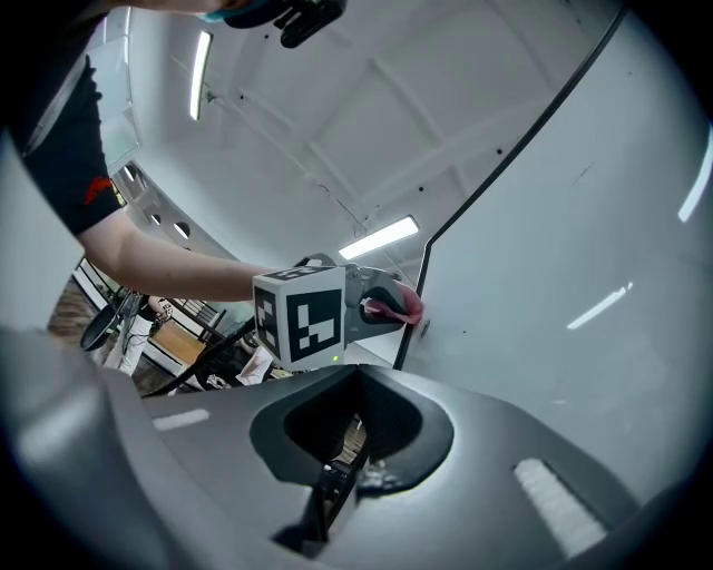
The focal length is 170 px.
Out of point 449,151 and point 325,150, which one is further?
point 325,150

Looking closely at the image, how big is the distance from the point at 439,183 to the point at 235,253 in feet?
10.926

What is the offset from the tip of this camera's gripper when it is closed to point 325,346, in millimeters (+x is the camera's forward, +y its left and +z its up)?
(18, 17, 4)

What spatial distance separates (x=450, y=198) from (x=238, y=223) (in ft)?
11.581

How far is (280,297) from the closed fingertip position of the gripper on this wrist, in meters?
0.060

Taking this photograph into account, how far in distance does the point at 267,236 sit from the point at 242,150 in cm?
158.1

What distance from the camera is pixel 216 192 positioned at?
2319 millimetres

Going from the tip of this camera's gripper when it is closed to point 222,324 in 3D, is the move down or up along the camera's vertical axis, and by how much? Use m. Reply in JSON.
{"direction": "down", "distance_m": 1.257}

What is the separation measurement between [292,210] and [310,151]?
1.117 meters

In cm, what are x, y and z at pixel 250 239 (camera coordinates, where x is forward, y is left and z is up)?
(282.0, 200.0, 81.3)

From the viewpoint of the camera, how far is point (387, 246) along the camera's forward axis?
2.987m

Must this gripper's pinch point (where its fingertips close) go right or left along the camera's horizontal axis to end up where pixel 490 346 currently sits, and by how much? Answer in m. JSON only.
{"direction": "right", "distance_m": 0.105}

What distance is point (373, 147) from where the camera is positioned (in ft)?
5.679

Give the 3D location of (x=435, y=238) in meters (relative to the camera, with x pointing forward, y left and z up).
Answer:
(0.312, -0.156, 0.088)

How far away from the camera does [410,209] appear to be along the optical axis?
225.6 cm

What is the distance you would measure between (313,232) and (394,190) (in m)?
1.800

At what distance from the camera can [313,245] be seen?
344.7cm

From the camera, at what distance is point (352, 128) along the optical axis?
5.262 feet

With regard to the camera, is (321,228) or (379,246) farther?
(321,228)

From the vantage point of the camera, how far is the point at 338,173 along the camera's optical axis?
7.097ft

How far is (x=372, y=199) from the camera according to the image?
235.6cm

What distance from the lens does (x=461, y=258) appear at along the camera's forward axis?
193 millimetres

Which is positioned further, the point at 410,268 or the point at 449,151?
the point at 410,268

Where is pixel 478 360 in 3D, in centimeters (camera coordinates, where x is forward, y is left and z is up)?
(10.8, -9.5, -6.0)

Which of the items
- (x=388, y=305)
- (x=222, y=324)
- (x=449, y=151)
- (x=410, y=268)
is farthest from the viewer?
(x=222, y=324)

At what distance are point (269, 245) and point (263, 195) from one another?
94.2cm

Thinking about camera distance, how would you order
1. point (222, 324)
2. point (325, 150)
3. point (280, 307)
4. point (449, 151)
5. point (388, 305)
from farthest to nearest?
1. point (222, 324)
2. point (325, 150)
3. point (449, 151)
4. point (388, 305)
5. point (280, 307)
